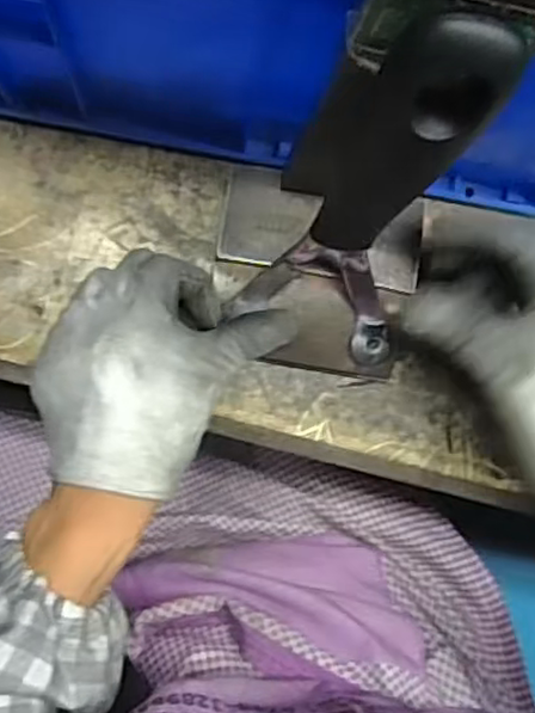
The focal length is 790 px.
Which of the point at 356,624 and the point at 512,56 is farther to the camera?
the point at 356,624

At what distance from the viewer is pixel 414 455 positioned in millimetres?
414

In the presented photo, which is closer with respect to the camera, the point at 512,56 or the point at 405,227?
the point at 512,56

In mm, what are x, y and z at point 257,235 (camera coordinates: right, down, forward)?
(-5, -58, 375)

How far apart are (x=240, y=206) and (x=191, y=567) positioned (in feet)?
0.78

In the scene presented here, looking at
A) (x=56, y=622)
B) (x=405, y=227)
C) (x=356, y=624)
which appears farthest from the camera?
(x=356, y=624)

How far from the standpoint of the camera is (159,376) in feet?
1.13

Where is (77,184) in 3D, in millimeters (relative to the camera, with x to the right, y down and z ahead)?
(-98, -89, 405)

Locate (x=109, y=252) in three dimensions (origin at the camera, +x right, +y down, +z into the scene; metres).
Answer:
(-0.081, -0.053, 0.402)

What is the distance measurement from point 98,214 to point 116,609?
0.20 metres

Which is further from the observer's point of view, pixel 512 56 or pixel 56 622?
pixel 56 622

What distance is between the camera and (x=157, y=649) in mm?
442

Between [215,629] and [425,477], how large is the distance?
0.497ft

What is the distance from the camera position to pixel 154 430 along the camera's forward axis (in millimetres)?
342

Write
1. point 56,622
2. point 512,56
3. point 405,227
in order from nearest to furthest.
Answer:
point 512,56, point 56,622, point 405,227

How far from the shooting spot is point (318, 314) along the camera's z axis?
15.09 inches

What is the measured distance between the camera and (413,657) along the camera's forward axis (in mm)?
452

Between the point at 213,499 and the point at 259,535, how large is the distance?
45 mm

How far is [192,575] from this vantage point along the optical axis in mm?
489

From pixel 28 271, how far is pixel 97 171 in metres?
0.06

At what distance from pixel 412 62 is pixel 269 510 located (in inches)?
16.00

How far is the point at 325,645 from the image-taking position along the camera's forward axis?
0.45 metres

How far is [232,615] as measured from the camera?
436mm
